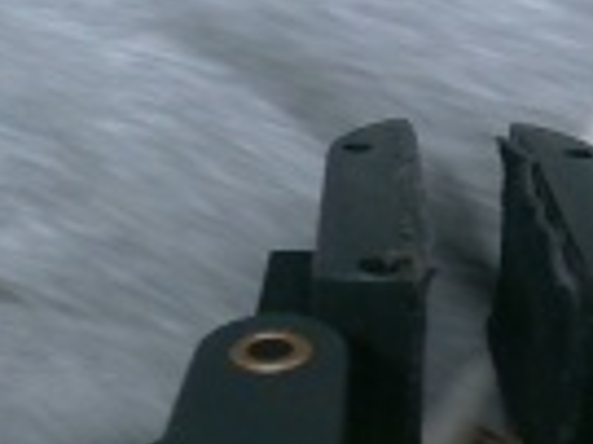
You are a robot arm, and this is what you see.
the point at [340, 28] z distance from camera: 121 mm
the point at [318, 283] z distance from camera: 75 mm
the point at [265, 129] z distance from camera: 114 mm
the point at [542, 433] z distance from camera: 82 mm
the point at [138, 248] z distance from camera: 104 mm
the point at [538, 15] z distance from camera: 122 mm
